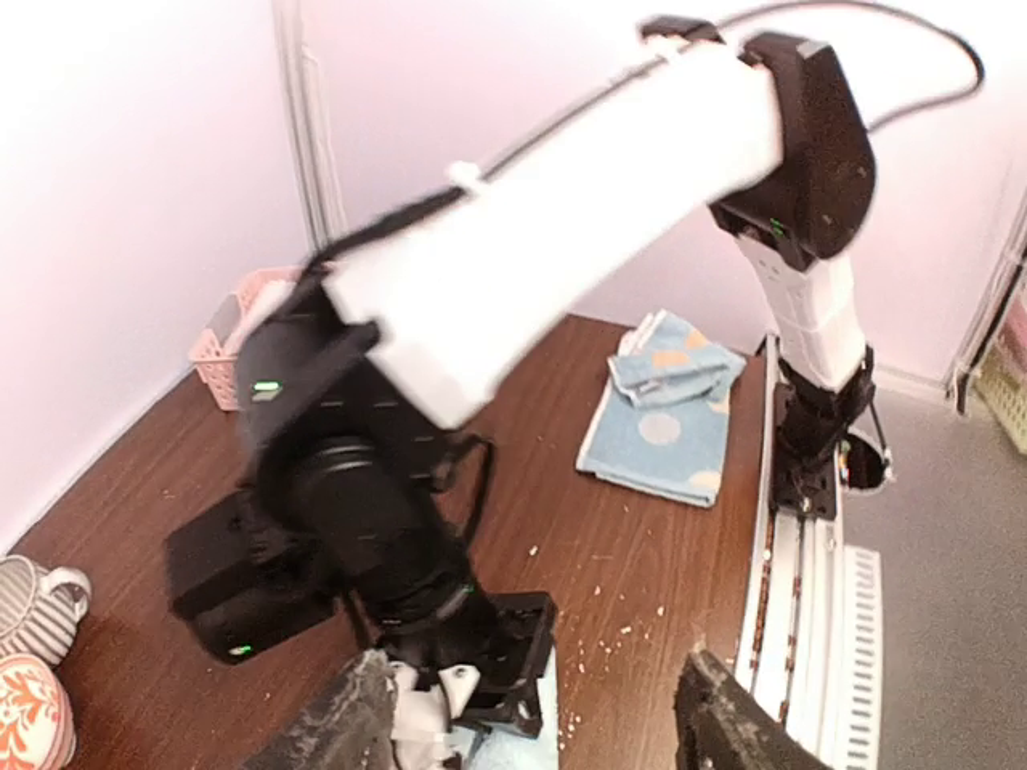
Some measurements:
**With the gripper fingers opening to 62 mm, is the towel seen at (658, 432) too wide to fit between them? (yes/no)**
Yes.

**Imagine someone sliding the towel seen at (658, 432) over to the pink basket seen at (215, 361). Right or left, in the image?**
Left.

